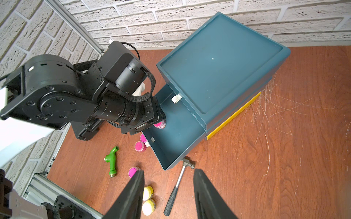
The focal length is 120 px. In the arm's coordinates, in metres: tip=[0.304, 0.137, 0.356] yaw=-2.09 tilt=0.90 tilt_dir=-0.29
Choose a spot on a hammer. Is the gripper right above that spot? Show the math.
Hammer: pixel (178, 182)
Spot straight below the gripper: (198, 167)
Error right in the picture ≈ -0.067 m
Error up in the picture ≈ -0.044 m
Picture right, in the arm's axes = (cos(yaw), sin(yaw)) = (cos(-2.09), sin(-2.09)) = (-0.496, -0.868)
Picture up, in the arm's axes = (-sin(yaw), cos(yaw)) = (0.868, -0.496)
Move = error right * picture right + error up * picture up = -0.067 * (-0.496, -0.868) + (-0.044) * (0.868, -0.496) = (-0.005, 0.080) m
Target = tip + move = (0.304, 0.137) + (-0.005, 0.080) = (0.299, 0.217) m
Distance to move = sqrt((-0.005)^2 + 0.080^2) = 0.080 m
Lined up (within 0.02 m)? 0.080 >= 0.02, so no
